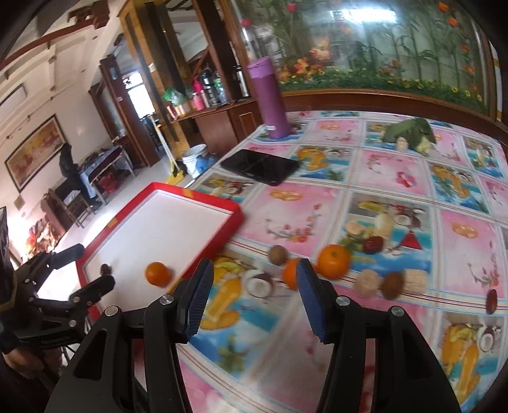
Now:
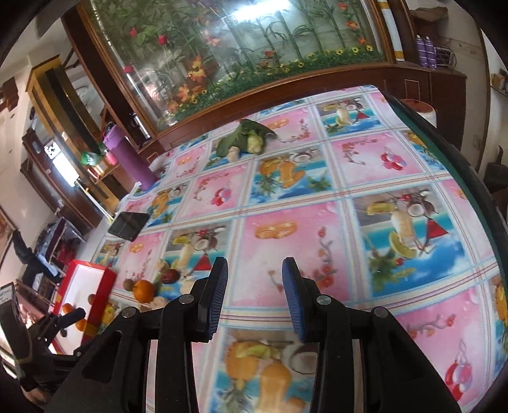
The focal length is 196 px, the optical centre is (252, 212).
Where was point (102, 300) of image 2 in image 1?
[216, 248]
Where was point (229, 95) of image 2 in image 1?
[346, 85]
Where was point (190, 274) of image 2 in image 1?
[397, 248]
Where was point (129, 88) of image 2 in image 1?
[242, 41]
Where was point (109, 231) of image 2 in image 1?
[221, 164]
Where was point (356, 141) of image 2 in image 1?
[493, 183]
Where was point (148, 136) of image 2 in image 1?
[246, 94]
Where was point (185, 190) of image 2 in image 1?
[350, 156]
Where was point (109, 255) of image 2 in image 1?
[221, 191]
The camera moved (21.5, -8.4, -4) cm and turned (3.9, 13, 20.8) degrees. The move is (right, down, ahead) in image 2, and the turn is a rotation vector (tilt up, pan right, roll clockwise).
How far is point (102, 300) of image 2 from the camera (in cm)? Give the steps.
Match in image 1: (216, 248)
Lens distortion: too large to triangulate
Depth ≈ 26.6 cm
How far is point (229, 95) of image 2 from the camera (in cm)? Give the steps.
Match in image 1: (346, 85)
Lens distortion: too large to triangulate
Depth ≈ 113.1 cm
